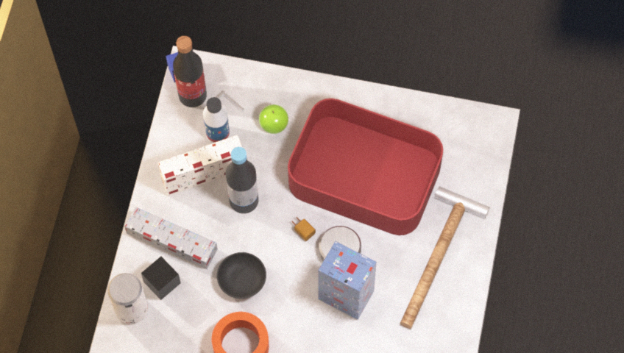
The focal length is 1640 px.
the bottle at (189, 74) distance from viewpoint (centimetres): 330
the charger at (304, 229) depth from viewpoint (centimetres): 330
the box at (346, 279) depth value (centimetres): 310
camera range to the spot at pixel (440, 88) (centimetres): 413
